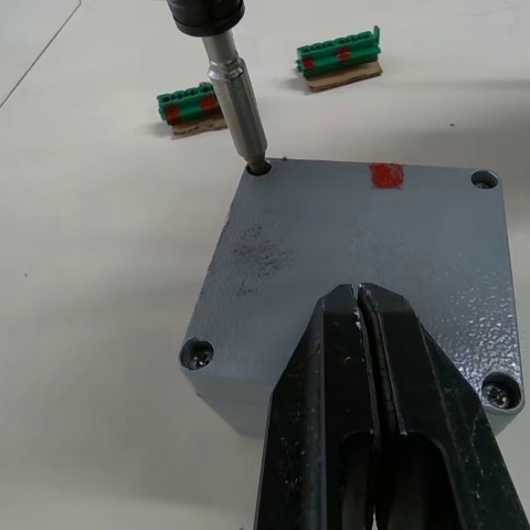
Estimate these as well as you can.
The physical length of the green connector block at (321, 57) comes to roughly 47mm.
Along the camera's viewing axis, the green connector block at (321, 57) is 242mm out.
